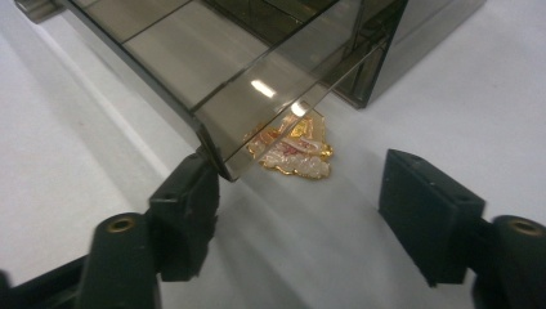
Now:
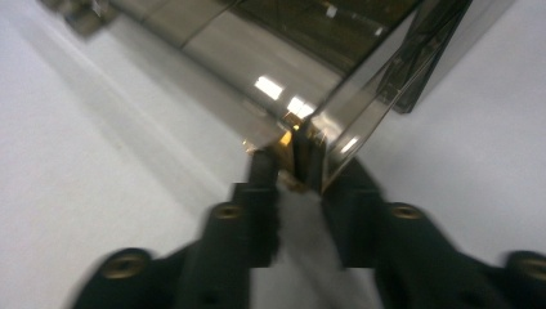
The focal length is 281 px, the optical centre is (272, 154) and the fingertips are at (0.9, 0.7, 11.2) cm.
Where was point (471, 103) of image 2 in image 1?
[422, 104]
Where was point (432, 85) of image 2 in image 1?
[384, 86]
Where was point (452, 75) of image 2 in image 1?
[406, 79]
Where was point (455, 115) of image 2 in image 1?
[406, 113]
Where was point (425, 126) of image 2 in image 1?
[378, 122]
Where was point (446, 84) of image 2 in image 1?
[399, 87]
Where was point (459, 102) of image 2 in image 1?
[410, 102]
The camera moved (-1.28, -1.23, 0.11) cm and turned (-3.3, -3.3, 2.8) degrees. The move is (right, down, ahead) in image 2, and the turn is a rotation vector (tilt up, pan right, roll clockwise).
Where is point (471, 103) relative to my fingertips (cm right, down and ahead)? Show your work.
In image 1: (422, 104)
Lens distortion: small
With the camera's turn undone = (422, 104) rotated by (3.3, 3.3, -2.8) degrees = (442, 77)
Shift in x = 442 - 471 = -29 px
Pixels from centre = 442 - 272 = 170 px
Depth = (focal length * move right - pixels from centre * move ahead) / shift = (281 * (-1.28) - 170 * 0.11) / (-29) = (-359.68 - 18.7) / (-29) = -378.38 / (-29) = 13.0 cm
Right of the camera = (x - centre x) * depth / focal length = (471 - 272) * 13.0 / 281 = 9.2 cm
Down from the camera = (y - centre y) * depth / focal length = (103 - 154) * 13.0 / 281 = -2.4 cm
Offset = (right, down, depth) - fingertips = (9.2, -2.4, 13.0) - (0.9, 0.7, 11.2) = (8.3, -3.1, 1.8) cm
Between the fingers? no
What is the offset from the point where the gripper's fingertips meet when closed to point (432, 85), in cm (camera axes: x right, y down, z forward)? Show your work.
In image 1: (384, 86)
Lens distortion: small
With the camera's turn undone = (384, 86) rotated by (3.3, 3.3, -2.8) degrees = (401, 61)
Shift in x = 401 - 432 = -31 px
Pixels from centre = 401 - 272 = 129 px
Depth = (focal length * move right - pixels from centre * move ahead) / shift = (281 * (-1.28) - 129 * 0.11) / (-31) = (-359.68 - 14.19) / (-31) = -373.87 / (-31) = 12.1 cm
Right of the camera = (x - centre x) * depth / focal length = (432 - 272) * 12.1 / 281 = 6.9 cm
Down from the camera = (y - centre y) * depth / focal length = (85 - 154) * 12.1 / 281 = -3.0 cm
Offset = (right, down, depth) - fingertips = (6.9, -3.0, 12.1) - (0.9, 0.7, 11.2) = (6.0, -3.7, 0.9) cm
Between the fingers? no
